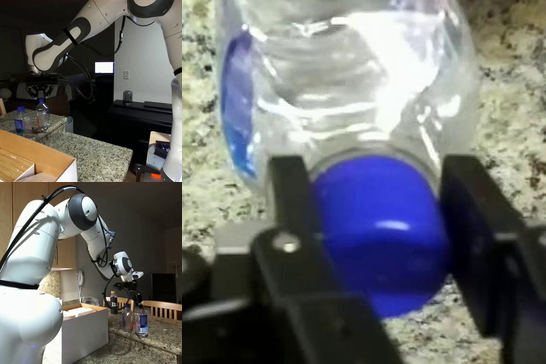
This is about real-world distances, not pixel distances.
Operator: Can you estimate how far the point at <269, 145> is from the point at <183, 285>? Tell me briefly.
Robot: I'd say 0.071m.
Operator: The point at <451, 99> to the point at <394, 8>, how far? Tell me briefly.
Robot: Estimated: 0.026m.
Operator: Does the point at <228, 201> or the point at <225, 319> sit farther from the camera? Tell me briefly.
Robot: The point at <228, 201> is the farther one.
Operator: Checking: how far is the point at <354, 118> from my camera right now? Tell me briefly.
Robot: Its depth is about 0.181m.
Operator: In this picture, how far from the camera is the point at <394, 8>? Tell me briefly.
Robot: 0.193m, roughly.
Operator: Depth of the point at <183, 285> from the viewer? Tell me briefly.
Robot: 0.114m, roughly.
